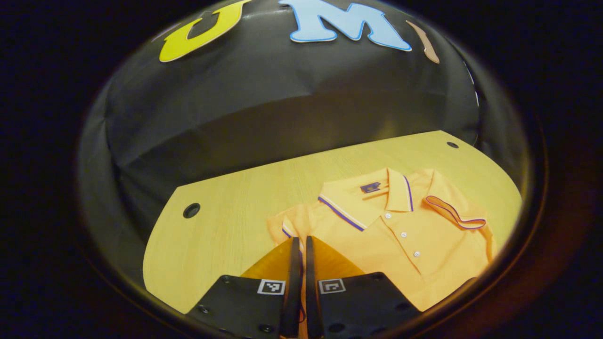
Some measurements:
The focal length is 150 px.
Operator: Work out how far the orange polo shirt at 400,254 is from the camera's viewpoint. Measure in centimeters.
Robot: Seen from the camera, the orange polo shirt at 400,254 lies at a depth of 13.4 centimeters.
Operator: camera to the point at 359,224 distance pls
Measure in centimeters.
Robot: The depth of the point at 359,224 is 19.1 centimeters.
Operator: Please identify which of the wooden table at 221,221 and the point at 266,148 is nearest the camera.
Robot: Depth-wise, of the wooden table at 221,221 and the point at 266,148, the nearer is the wooden table at 221,221.
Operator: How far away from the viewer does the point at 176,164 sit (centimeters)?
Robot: The range from the camera to the point at 176,164 is 35.7 centimeters.
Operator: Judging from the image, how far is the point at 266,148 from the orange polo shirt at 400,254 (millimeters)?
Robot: The orange polo shirt at 400,254 lies at a distance from the point at 266,148 of about 377 millimeters.
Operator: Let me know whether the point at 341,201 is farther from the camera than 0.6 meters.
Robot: no
